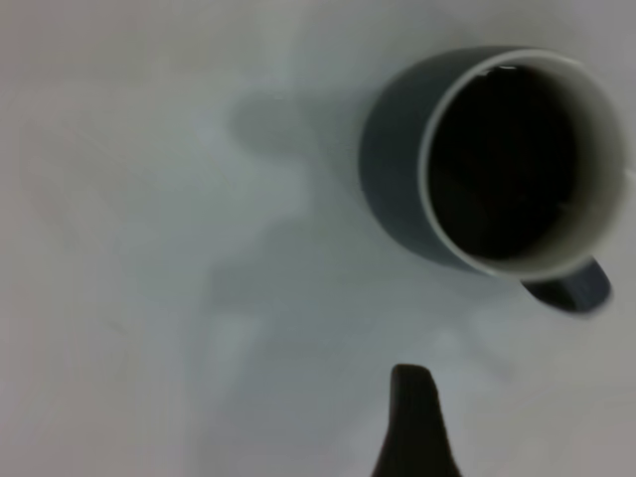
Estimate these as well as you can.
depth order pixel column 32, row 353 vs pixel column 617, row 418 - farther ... pixel column 617, row 418
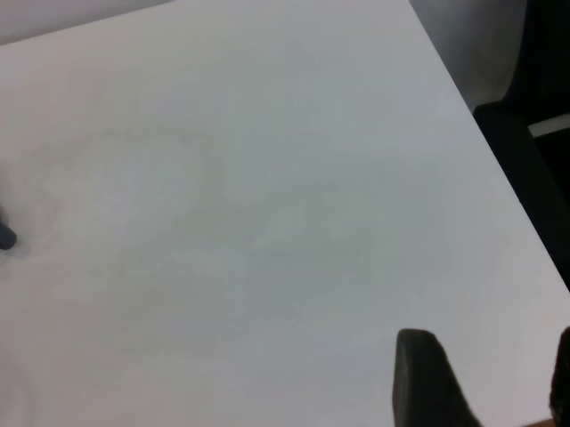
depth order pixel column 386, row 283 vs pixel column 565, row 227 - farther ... pixel column 565, row 227
